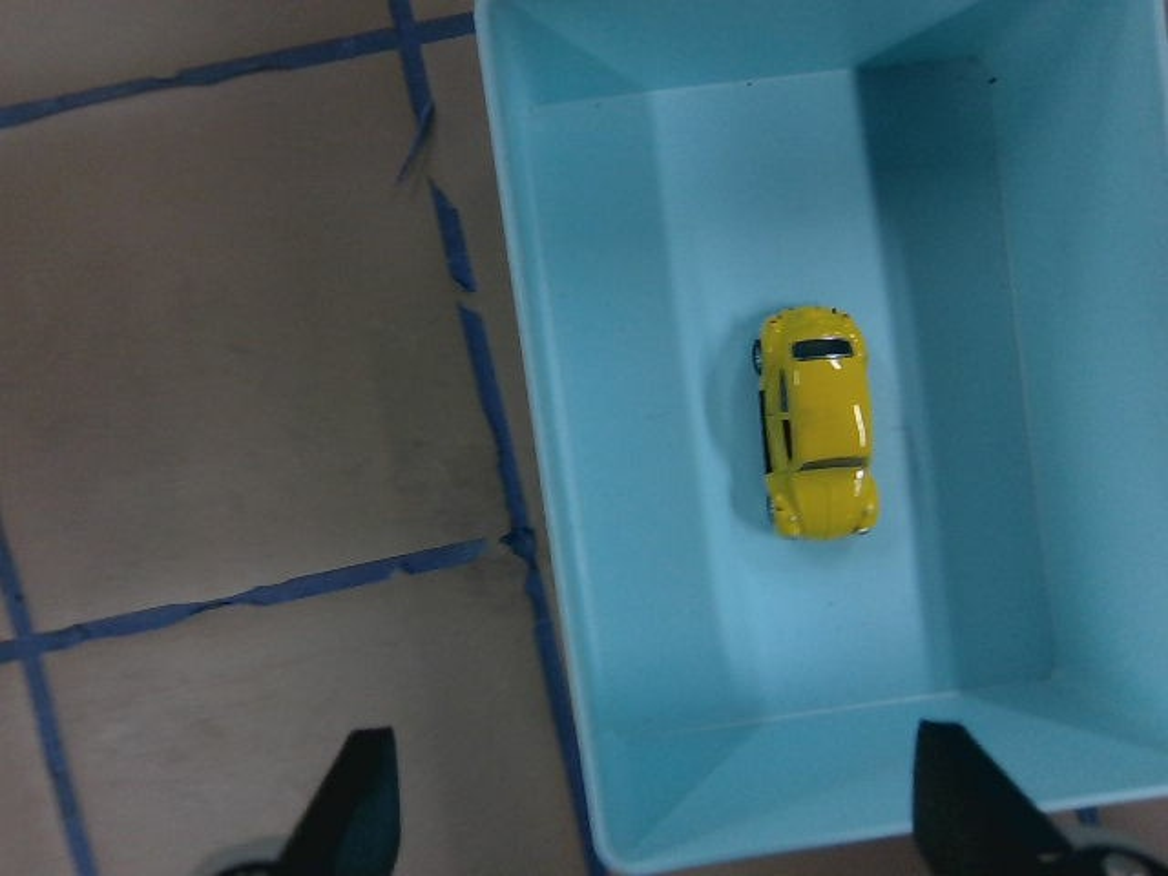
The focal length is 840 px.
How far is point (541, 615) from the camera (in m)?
0.40
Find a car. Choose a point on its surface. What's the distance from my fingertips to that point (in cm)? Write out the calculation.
Where the fingertips would meet: pixel (652, 749), depth ≈ 16.0 cm
Car: pixel (809, 354), depth ≈ 36.0 cm
Forward = object depth - fingertip depth = 36.0 - 16.0 = 20.0 cm
Right of the fingertips ≈ 8.1 cm
Down from the fingertips ≈ -9.3 cm
Straight-line distance = √(forward² + right² + down²) = √(20.0² + 8.1² + (-9.3)²) = 23.5 cm
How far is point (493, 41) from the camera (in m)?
0.30
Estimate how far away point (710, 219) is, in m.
0.39
